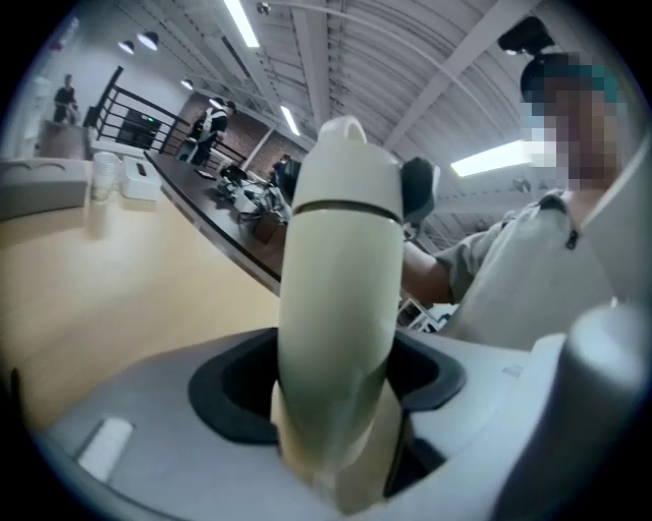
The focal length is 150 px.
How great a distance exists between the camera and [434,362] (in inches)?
2.16

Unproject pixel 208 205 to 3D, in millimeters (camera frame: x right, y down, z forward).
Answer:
(-541, -227, 582)

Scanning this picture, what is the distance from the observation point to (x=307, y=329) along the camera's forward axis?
0.07 meters

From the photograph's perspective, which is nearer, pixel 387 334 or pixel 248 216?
pixel 387 334

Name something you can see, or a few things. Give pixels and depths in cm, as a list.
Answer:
- cup (342,304): 7.3 cm
- lid (350,168): 7.9 cm

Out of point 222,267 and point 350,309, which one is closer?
point 350,309

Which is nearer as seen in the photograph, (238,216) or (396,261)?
(396,261)

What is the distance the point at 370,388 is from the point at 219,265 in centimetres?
43.6

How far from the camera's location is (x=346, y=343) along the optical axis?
0.234 ft

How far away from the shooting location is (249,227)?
0.70 metres

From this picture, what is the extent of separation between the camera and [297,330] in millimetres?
77

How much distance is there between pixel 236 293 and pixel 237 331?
0.10 meters

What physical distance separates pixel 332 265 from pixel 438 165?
3157 mm

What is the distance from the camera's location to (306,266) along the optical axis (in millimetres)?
79

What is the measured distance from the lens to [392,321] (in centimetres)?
8.1

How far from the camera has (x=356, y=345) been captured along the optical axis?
7.2 cm

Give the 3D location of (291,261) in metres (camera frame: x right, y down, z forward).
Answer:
(-0.020, 0.004, 0.086)

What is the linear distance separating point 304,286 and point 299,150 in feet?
16.49
